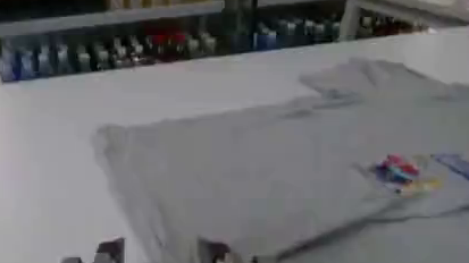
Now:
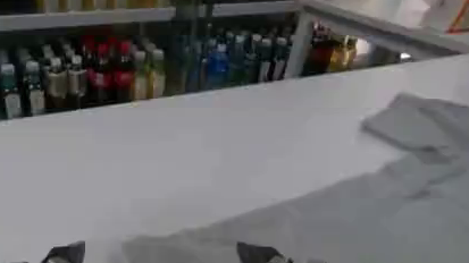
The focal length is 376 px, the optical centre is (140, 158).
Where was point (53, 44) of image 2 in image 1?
[122, 37]
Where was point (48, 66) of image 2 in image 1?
[115, 54]
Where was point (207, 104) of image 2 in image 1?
[191, 67]
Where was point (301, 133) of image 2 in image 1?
[248, 83]
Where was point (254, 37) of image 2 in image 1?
[307, 24]
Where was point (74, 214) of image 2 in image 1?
[79, 118]
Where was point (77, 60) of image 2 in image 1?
[139, 49]
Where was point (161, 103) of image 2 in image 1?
[159, 67]
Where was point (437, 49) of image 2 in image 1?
[463, 22]
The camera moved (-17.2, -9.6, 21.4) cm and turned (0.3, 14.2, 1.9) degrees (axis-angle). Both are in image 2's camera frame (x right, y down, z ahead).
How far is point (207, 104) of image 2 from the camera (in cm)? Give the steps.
In image 1: (191, 67)
Lens distortion: small
With the camera's turn undone = (191, 67) rotated by (-0.3, -14.2, -1.9) degrees = (94, 69)
Shift in x = 94 - 207 = -113 px
Pixels from centre = 94 - 140 = -46 px
Depth = (focal length * move right - pixels from centre * move ahead) / shift = (376 * (-17.2) - (-46) * 21.4) / (-113) = (-6467.2 - (-984.4)) / (-113) = -5482.8 / (-113) = 48.5 cm
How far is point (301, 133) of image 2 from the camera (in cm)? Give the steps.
In image 1: (248, 83)
Lens distortion: small
With the camera's turn undone = (248, 83) rotated by (-0.3, -14.2, -1.9) degrees = (150, 86)
Shift in x = 150 - 301 = -151 px
Pixels from centre = 150 - 140 = 10 px
Depth = (focal length * move right - pixels from centre * move ahead) / shift = (376 * (-17.2) - 10 * 21.4) / (-151) = (-6467.2 - 214) / (-151) = -6681.2 / (-151) = 44.2 cm
